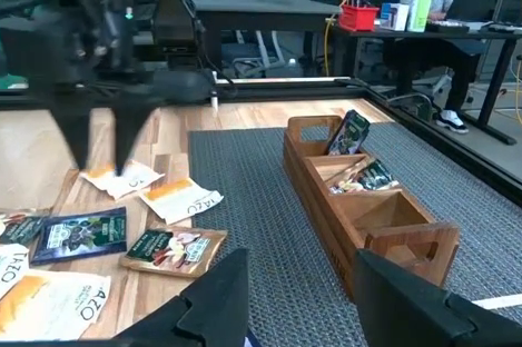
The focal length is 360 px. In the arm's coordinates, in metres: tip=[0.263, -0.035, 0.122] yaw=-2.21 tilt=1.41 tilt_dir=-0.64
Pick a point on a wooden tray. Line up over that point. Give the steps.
Wooden tray: pixel (407, 231)
Going straight down, the gripper lands: below the picture
Gap right in the picture ≈ 0.084 m
Gap up in the picture ≈ 0.120 m
Picture right, in the arm's axes = (cos(yaw), sin(yaw)) = (cos(-2.21), sin(-2.21)) = (-0.597, -0.803)
Picture up, in the arm's axes = (-sin(yaw), cos(yaw)) = (0.803, -0.597)
Move = gap right × picture right + gap up × picture up = 0.084 × (-0.597, -0.803) + 0.120 × (0.803, -0.597) = (0.046, -0.139) m
Target = tip + move = (0.263, -0.035) + (0.046, -0.139) = (0.309, -0.174) m
Length of the move = √(0.046² + (-0.139)²) = 0.146 m
Lined up before the move (within 0.02 m)? 0.146 ≥ 0.02, so no
